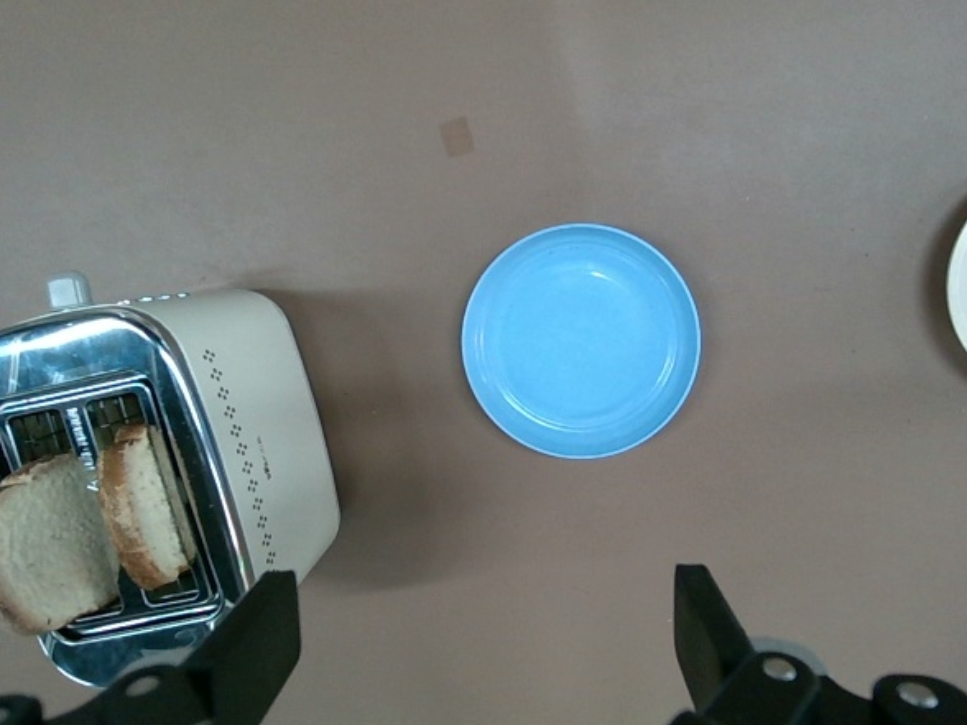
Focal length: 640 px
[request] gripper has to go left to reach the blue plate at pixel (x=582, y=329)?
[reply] No.
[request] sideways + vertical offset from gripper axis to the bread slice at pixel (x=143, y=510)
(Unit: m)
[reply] Aligning the claw with the bread slice at pixel (x=143, y=510) in the gripper frame takes 0.216 meters to the left and 0.055 meters down.
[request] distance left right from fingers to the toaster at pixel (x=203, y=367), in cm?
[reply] 20.2 centimeters to the left to line up with the toaster at pixel (x=203, y=367).
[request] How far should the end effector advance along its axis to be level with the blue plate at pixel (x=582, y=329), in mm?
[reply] Around 386 millimeters to go.
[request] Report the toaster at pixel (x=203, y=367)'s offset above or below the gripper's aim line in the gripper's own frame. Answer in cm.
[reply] For the arm to point straight at the toaster at pixel (x=203, y=367), its up/down shift in gripper coordinates is 2.3 centimeters up.
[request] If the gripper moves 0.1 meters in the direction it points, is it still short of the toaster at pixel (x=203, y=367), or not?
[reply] Yes.
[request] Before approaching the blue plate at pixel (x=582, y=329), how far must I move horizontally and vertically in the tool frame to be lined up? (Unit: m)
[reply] The alignment correction needed for the blue plate at pixel (x=582, y=329) in the gripper's frame is 0.054 meters to the right and 0.038 meters up.
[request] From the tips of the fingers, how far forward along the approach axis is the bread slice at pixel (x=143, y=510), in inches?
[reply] Roughly 7.9 inches ahead of the tips.
